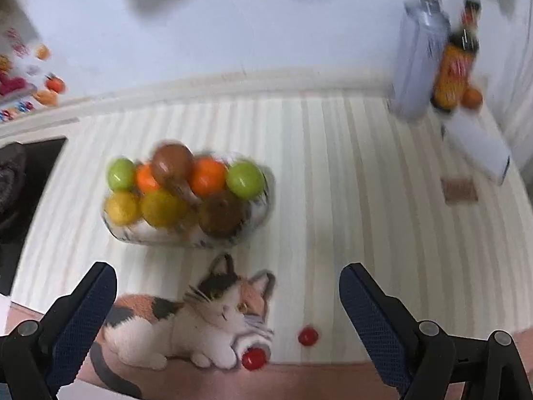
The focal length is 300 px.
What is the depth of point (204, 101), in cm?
61.3
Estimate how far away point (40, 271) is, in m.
0.474
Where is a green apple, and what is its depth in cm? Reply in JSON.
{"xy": [246, 180], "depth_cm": 41.5}
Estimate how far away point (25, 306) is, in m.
0.437
